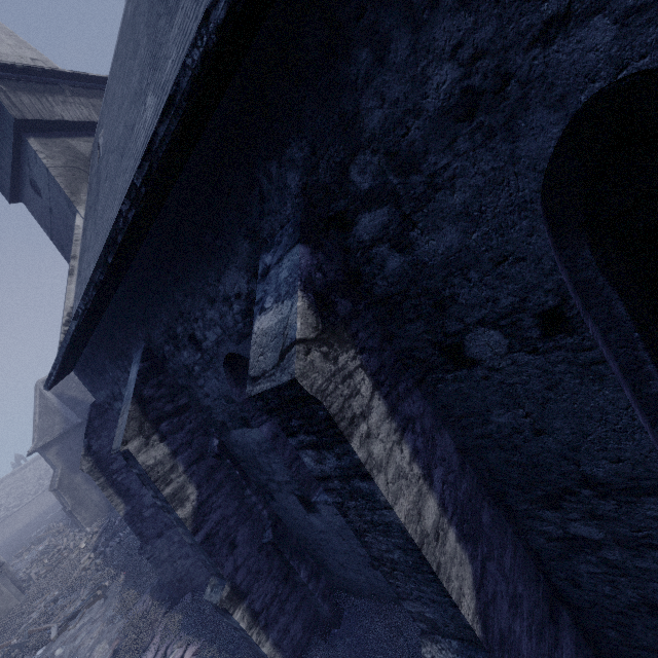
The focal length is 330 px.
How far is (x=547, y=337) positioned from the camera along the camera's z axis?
234cm

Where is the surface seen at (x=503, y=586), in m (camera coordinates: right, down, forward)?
(1.54, 2.28, 2.91)

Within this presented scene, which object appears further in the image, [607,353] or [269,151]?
[269,151]

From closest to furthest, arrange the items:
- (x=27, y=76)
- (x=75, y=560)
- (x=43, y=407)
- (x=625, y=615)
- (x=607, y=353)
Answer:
(x=607, y=353) < (x=625, y=615) < (x=27, y=76) < (x=75, y=560) < (x=43, y=407)

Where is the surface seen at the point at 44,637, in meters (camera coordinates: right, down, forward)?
(-10.76, 11.69, 12.45)

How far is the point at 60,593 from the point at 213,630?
47.9 ft

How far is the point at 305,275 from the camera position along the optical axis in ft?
8.63

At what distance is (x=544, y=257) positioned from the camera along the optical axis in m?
2.13

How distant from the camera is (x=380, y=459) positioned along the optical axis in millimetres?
2479

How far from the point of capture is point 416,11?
1.90 metres

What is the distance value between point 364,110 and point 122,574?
18612 millimetres

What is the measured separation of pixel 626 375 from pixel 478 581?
2023mm

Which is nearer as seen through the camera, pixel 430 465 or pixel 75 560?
pixel 430 465

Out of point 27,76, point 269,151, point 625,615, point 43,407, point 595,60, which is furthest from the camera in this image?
point 43,407

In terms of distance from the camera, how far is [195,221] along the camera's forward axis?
3672 millimetres

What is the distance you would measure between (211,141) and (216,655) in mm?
9467

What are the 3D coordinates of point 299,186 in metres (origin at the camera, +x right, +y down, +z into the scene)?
(-0.25, -1.21, 2.81)

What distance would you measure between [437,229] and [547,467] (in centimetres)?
223

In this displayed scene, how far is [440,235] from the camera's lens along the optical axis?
2.40 m

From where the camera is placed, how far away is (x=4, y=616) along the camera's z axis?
56.7 feet

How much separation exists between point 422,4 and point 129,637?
1366 cm

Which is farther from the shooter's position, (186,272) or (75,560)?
(75,560)

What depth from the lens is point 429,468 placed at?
2820 millimetres
